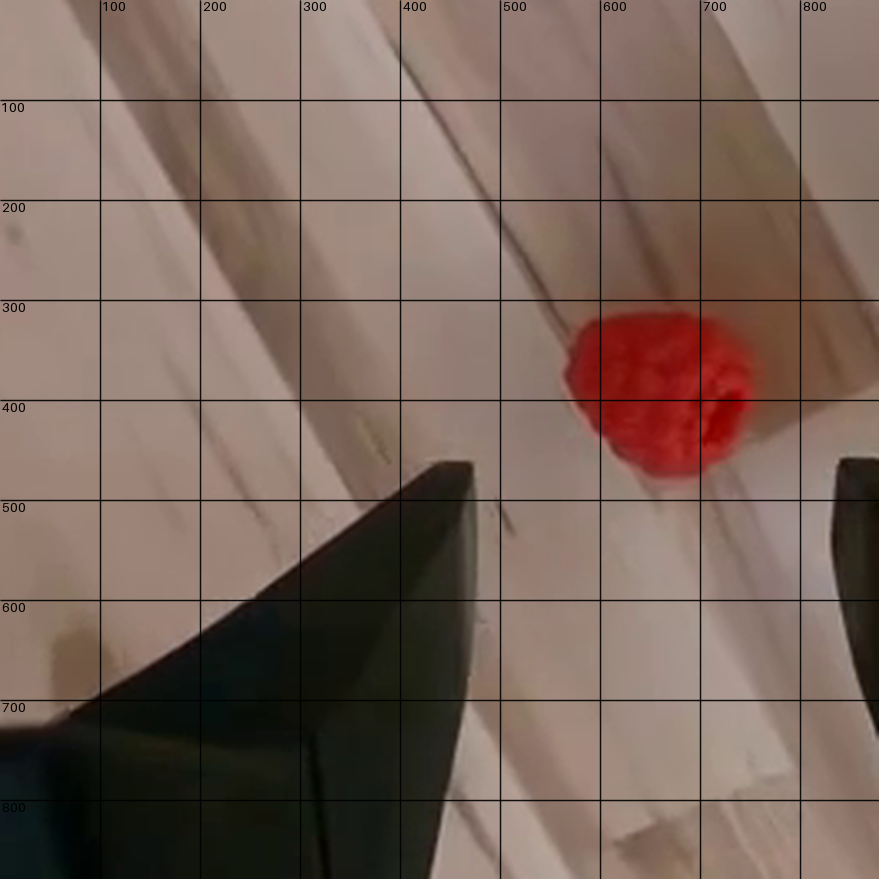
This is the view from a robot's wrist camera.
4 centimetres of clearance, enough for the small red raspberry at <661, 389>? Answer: Yes.
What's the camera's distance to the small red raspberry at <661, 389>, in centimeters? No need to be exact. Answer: 14 centimetres.
